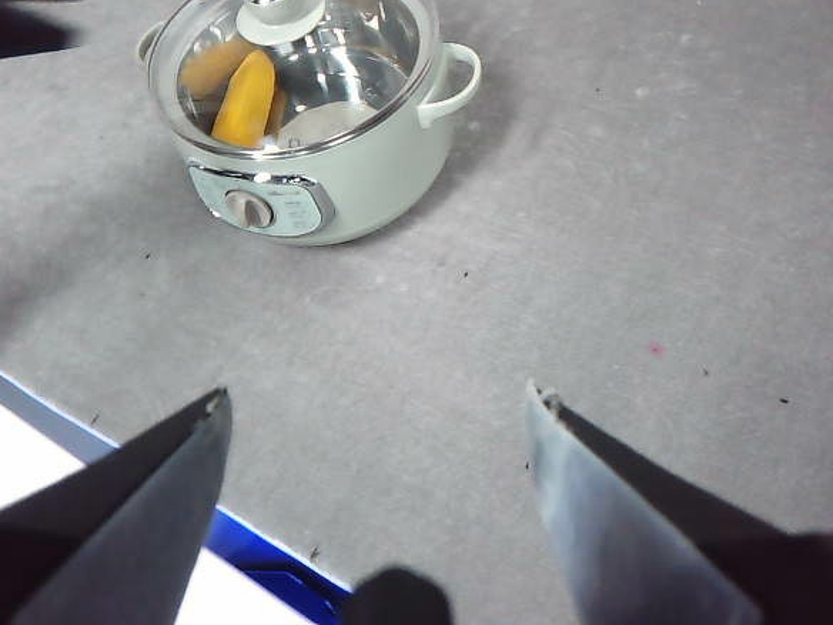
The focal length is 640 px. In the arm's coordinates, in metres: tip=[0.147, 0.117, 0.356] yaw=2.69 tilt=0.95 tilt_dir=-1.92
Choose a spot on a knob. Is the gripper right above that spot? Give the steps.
Knob: pixel (251, 210)
Going straight down, the gripper lands at: (453, 607)
Gap right in the picture ≈ -0.139 m
Gap up in the picture ≈ 0.266 m
Picture right, in the arm's axes = (cos(yaw), sin(yaw)) = (cos(2.69), sin(2.69)) = (-0.900, 0.436)
Picture up, in the arm's axes = (-sin(yaw), cos(yaw)) = (-0.436, -0.900)
Move = gap right × picture right + gap up × picture up = -0.139 × (-0.900, 0.436) + 0.266 × (-0.436, -0.900) = (0.009, -0.300) m
Goal = tip + move = (0.147, 0.117) + (0.009, -0.300) = (0.156, -0.183) m
Distance to move = √(0.009² + (-0.300)²) = 0.300 m
Lined up (within 0.02 m)? 0.300 ≥ 0.02, so no
